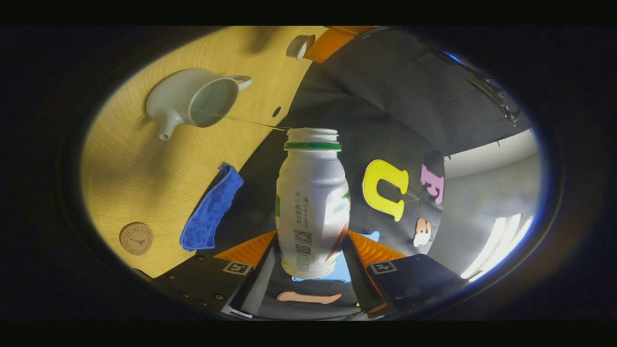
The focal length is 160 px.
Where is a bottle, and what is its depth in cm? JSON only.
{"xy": [314, 201], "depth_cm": 9.7}
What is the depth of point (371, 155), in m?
0.678
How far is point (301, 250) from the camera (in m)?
0.114
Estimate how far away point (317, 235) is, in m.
0.106
